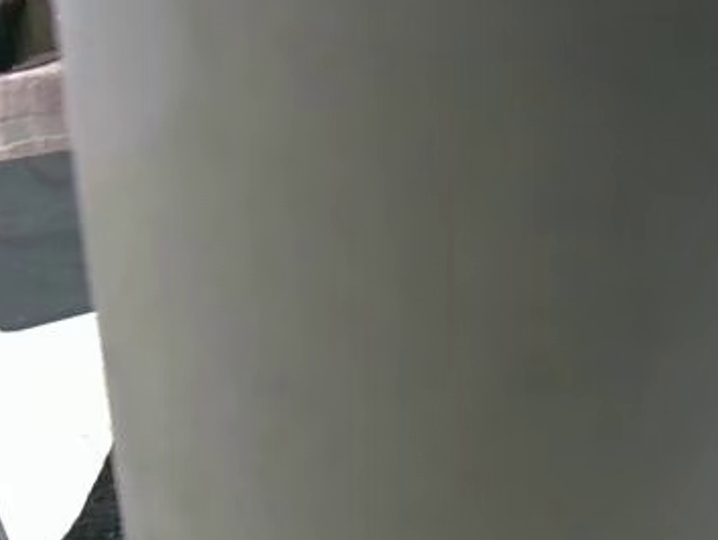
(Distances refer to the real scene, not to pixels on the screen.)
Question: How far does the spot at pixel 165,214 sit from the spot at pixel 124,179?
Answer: 0.5 centimetres.

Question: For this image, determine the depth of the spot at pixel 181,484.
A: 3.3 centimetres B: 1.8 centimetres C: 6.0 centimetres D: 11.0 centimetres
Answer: C: 6.0 centimetres

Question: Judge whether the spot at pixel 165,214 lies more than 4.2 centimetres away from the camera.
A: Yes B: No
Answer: A: Yes

